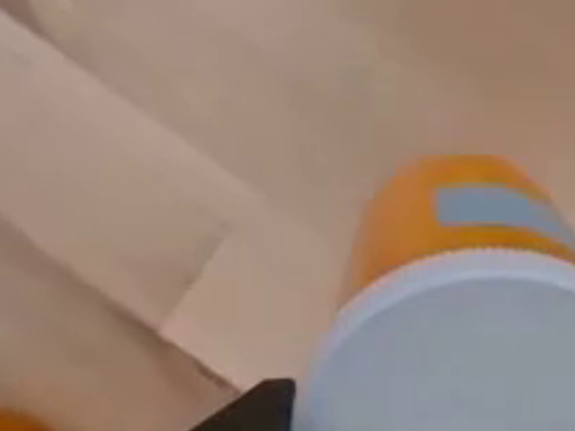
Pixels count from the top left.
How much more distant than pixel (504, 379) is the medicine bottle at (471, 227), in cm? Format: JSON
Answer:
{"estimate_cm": 2.2}
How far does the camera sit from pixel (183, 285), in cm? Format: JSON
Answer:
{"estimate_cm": 22.5}
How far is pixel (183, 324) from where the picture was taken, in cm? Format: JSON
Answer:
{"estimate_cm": 22.8}
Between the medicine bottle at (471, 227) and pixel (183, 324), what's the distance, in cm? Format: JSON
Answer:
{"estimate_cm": 12.8}
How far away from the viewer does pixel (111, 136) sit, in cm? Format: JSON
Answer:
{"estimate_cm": 21.7}
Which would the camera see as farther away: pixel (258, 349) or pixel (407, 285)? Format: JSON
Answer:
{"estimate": "pixel (258, 349)"}
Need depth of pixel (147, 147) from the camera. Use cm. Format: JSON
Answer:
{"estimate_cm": 21.6}
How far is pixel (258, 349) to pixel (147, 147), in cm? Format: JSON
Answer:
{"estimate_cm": 5.6}
